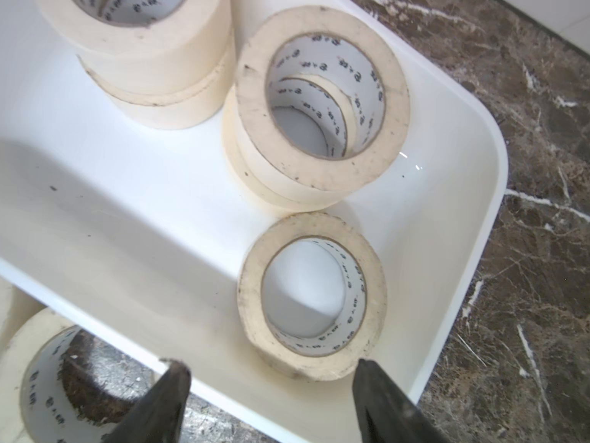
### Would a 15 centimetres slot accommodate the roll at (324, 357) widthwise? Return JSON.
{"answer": true}

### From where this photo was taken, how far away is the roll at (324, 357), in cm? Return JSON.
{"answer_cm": 18.7}

